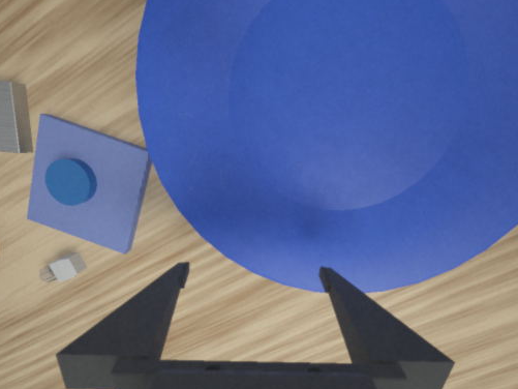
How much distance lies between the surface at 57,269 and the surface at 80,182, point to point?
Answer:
0.077 meters
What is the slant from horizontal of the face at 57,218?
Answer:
0 deg
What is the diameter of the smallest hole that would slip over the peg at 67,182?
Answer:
0.033 meters
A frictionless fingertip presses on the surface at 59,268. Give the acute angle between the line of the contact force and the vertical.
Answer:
1 deg
